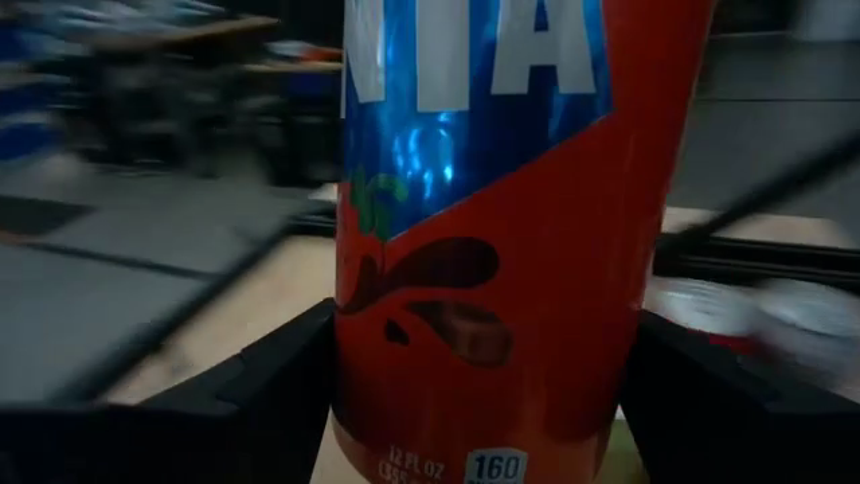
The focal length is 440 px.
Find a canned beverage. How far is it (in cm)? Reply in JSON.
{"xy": [518, 96], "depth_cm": 6.1}
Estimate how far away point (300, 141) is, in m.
2.767
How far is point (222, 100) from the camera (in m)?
3.528
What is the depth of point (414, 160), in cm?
6.7
